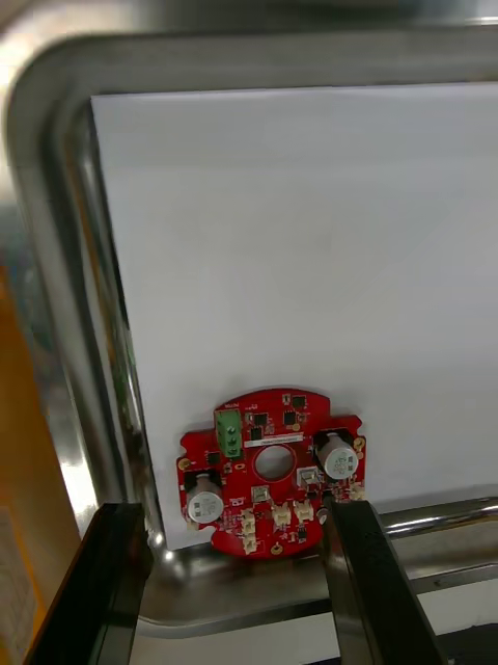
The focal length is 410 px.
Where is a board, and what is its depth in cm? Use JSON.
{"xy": [273, 473], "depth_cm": 19.6}
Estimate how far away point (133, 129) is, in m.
0.139
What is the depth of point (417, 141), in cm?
15.7
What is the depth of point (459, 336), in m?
0.191
